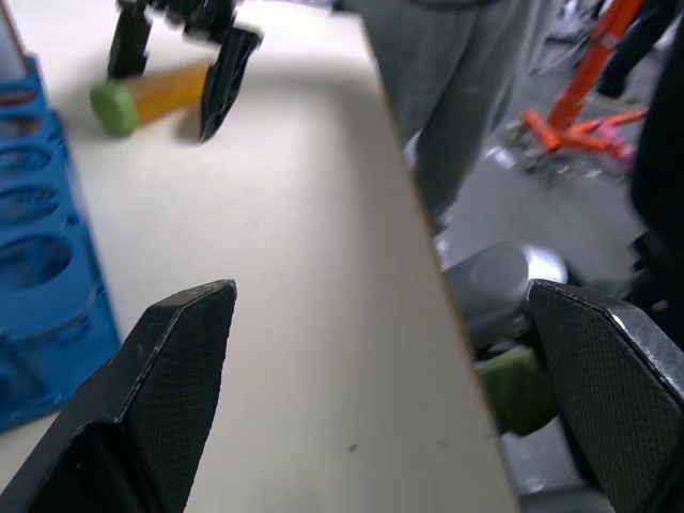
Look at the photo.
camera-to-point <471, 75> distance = 72.8cm
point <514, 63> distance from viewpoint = 72.3cm
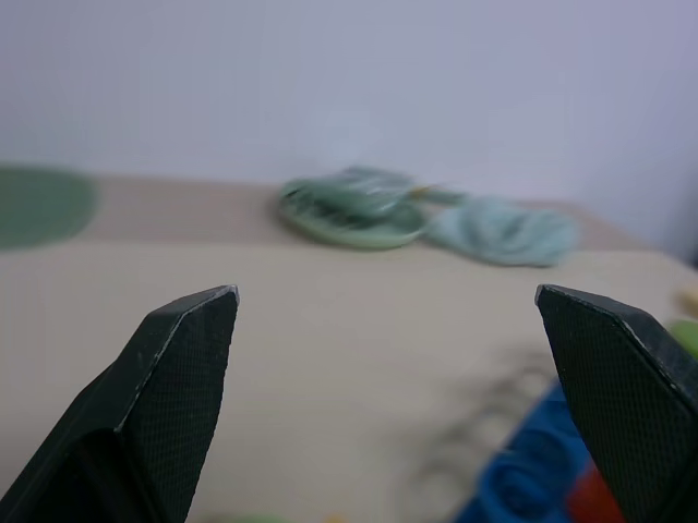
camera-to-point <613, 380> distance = 7.3cm
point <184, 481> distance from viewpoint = 7.0cm
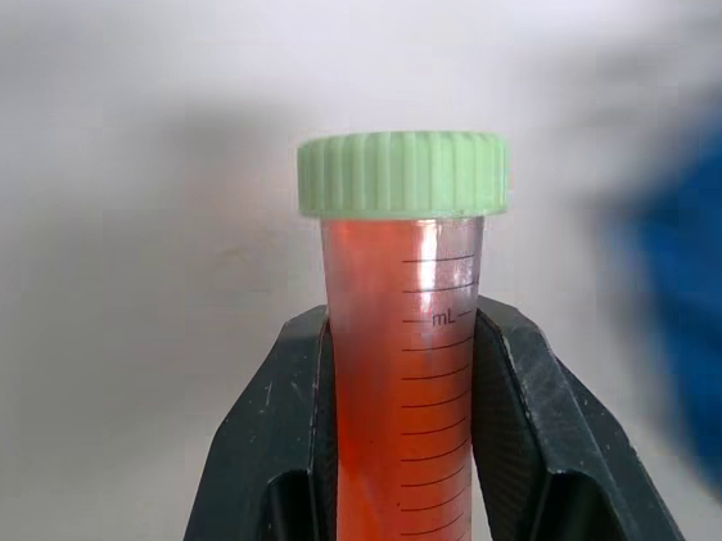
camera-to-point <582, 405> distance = 6.5cm
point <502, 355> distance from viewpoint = 7.2cm
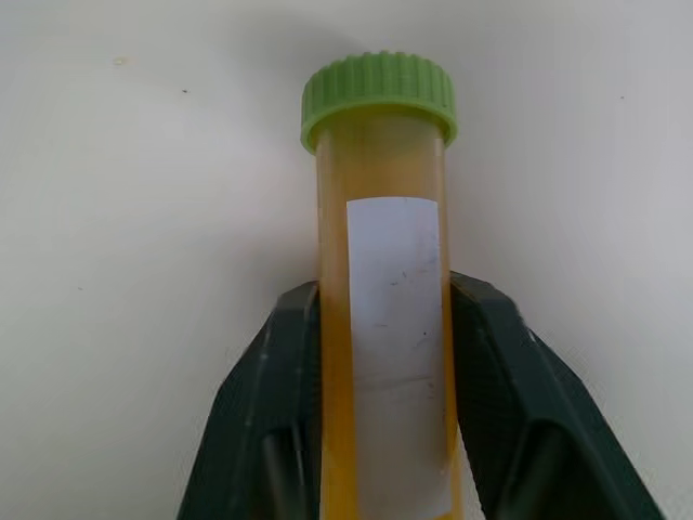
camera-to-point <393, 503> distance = 7.8cm
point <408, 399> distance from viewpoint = 7.8cm
